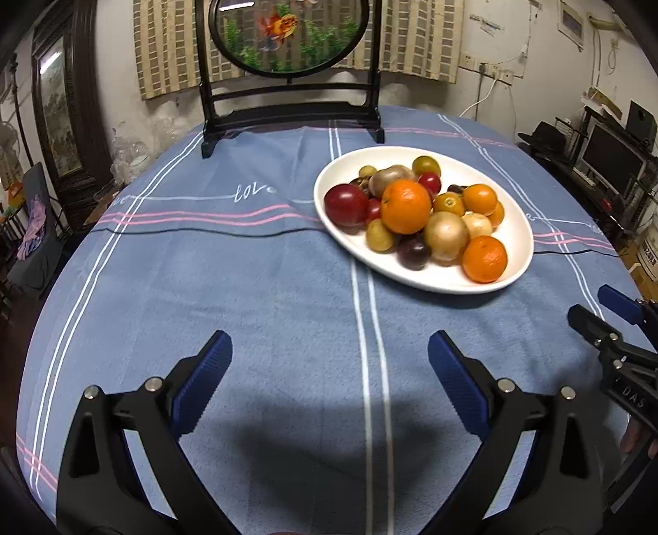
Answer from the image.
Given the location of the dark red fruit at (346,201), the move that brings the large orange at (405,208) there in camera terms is 45 millimetres to the left, 11 millimetres up and 26 millimetres forward.
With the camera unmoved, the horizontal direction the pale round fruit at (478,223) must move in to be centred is left.
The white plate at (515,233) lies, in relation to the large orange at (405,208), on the right side of it in the image.
